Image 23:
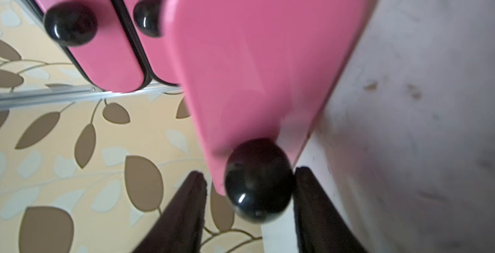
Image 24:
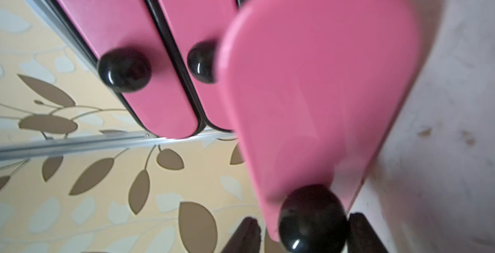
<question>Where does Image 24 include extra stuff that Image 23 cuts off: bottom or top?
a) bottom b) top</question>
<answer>b) top</answer>
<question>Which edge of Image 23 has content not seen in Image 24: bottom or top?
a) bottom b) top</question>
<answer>a) bottom</answer>
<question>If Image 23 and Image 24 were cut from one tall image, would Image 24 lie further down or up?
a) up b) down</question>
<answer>a) up</answer>
